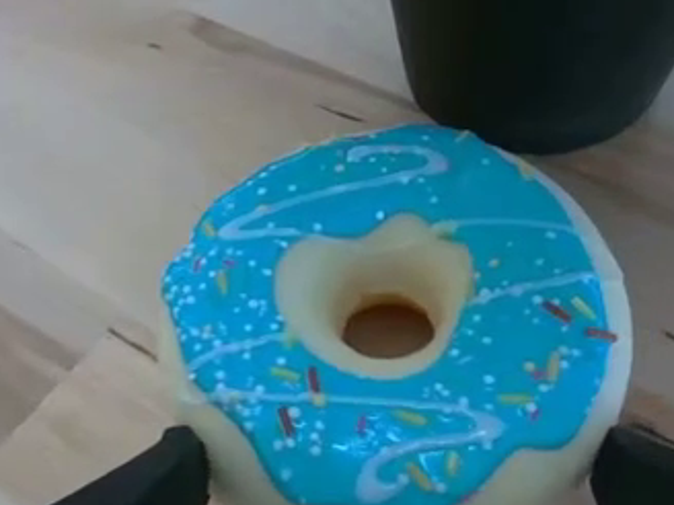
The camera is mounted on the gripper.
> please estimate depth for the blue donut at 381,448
9.4 centimeters
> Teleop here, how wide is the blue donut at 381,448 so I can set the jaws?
6.4 centimeters
